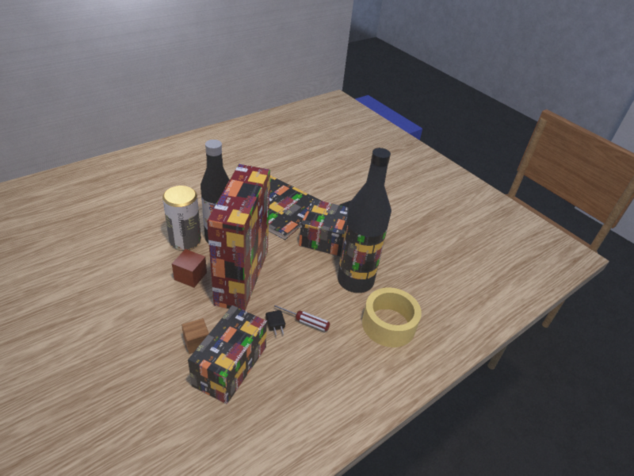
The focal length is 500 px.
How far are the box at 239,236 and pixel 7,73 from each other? 0.652 metres
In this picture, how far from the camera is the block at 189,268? 0.933 metres
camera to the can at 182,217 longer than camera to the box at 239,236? yes
